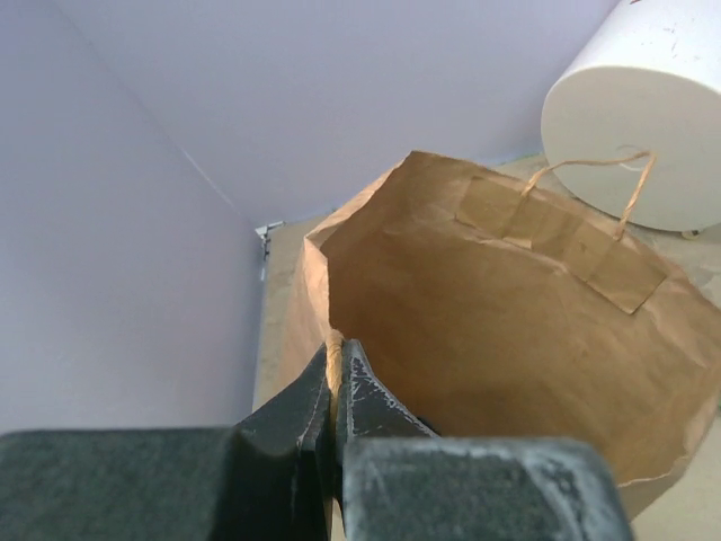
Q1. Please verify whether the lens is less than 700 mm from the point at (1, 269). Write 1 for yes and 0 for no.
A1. 1

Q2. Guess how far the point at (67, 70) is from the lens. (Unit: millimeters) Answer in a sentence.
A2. The image puts the point at (67, 70) at a depth of 493 mm.

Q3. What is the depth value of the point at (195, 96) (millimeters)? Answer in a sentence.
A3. The distance between the lens and the point at (195, 96) is 604 mm.

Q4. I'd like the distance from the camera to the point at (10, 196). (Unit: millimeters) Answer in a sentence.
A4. Measured from the camera, the point at (10, 196) is 401 mm away.

